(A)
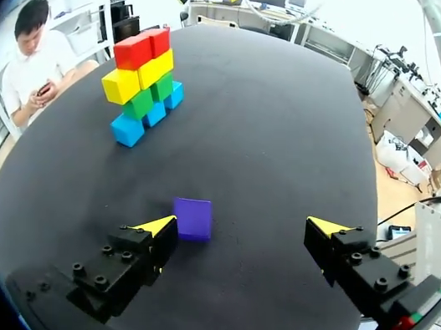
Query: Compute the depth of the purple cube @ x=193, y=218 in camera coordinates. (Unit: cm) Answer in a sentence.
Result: Relative to the camera, the purple cube @ x=193, y=218 sits at a depth of 13.5 centimetres.
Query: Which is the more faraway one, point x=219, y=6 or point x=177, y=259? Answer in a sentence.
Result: Of point x=219, y=6 and point x=177, y=259, the more remote from the camera is point x=219, y=6.
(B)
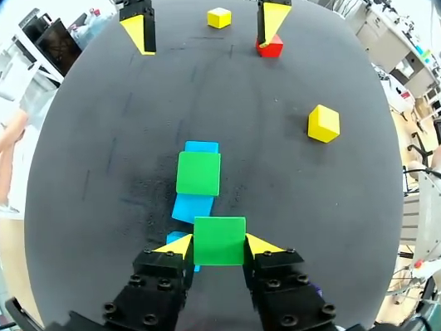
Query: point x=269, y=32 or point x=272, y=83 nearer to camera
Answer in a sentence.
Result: Out of point x=269, y=32 and point x=272, y=83, closest to the camera is point x=269, y=32.
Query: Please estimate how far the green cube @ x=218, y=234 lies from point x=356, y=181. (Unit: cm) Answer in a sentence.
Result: The direct distance between the green cube @ x=218, y=234 and point x=356, y=181 works out to 20.1 centimetres.
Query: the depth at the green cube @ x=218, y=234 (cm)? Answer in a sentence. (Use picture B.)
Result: The distance between the lens and the green cube @ x=218, y=234 is 9.6 centimetres.
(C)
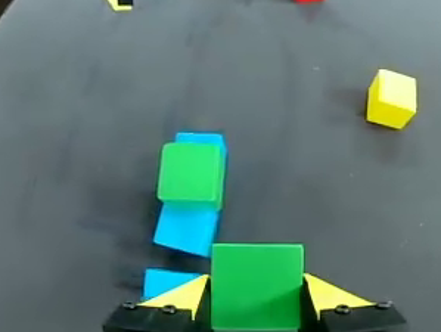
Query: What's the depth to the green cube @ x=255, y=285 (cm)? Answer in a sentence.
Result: Measured from the camera, the green cube @ x=255, y=285 is 10.0 centimetres away.
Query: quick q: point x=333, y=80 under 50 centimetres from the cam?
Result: yes
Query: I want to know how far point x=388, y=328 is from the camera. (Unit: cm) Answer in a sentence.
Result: The estimated depth of point x=388, y=328 from the camera is 6.0 centimetres.
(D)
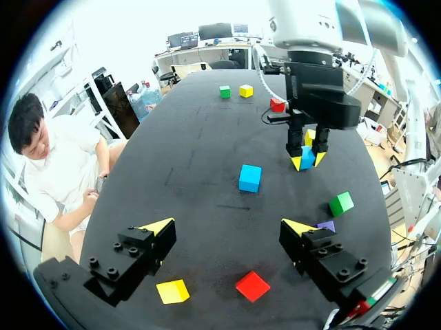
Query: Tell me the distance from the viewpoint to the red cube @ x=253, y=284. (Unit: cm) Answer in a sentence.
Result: From where the picture was taken, the red cube @ x=253, y=284 is about 12.8 centimetres away.
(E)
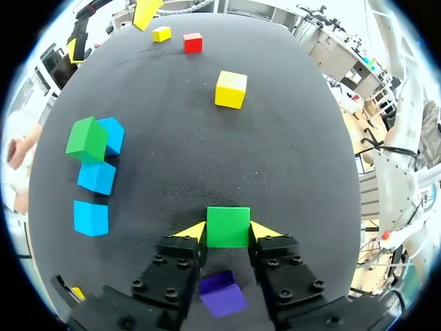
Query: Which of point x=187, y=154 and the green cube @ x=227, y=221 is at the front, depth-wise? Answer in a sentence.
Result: Of the two, point x=187, y=154 and the green cube @ x=227, y=221, the one nearest the camera is the green cube @ x=227, y=221.
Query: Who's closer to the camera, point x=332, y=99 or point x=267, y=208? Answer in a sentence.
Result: In this photo, of point x=332, y=99 and point x=267, y=208, the one closer to the camera is point x=267, y=208.
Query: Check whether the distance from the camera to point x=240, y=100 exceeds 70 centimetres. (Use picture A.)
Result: no
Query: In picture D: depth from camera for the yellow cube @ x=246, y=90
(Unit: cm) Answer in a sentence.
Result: The estimated depth of the yellow cube @ x=246, y=90 from the camera is 38.7 centimetres.
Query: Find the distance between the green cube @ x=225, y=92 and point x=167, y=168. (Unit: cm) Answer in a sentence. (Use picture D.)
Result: The direct distance between the green cube @ x=225, y=92 and point x=167, y=168 works out to 29.1 centimetres.
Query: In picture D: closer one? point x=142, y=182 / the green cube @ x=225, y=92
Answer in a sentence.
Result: Between the green cube @ x=225, y=92 and point x=142, y=182, the nearer to the camera turns out to be point x=142, y=182.
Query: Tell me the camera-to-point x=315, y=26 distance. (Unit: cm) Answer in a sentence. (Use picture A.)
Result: Point x=315, y=26 has a depth from the camera of 150.3 centimetres.
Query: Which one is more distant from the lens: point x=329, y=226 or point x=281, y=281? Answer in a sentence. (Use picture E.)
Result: Of point x=329, y=226 and point x=281, y=281, the camera is farther from point x=329, y=226.
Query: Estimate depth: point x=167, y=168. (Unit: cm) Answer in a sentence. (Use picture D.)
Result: The z-distance from the camera to point x=167, y=168 is 27.0 centimetres.
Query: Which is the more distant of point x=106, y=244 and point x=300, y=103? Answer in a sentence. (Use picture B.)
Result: Checking point x=106, y=244 against point x=300, y=103, the farther from the camera turns out to be point x=300, y=103.
